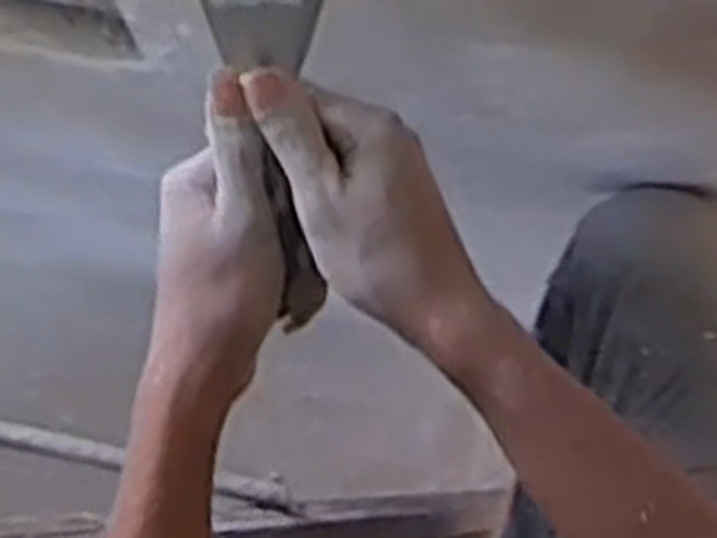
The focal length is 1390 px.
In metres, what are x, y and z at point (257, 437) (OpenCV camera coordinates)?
(-0.121, 0.200, 1.689)

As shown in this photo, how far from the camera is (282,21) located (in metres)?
0.549

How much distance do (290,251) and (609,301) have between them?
1.045 feet

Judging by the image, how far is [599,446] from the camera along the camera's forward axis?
53.8 centimetres

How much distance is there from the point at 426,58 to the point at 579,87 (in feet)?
0.304

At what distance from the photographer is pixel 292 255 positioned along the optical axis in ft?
1.882

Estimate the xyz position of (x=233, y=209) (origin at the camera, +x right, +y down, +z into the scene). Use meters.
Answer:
(-0.050, -0.025, 0.560)

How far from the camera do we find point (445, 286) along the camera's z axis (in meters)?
0.545

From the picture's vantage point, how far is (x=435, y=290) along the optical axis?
54.1 cm

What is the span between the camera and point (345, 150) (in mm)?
560

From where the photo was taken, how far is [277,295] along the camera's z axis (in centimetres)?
56.9

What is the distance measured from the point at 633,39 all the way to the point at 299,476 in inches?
43.92

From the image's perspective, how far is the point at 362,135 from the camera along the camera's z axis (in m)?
0.558

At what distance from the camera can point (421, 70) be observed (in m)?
0.737

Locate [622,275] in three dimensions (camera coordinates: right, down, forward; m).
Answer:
(0.156, 0.003, 0.829)
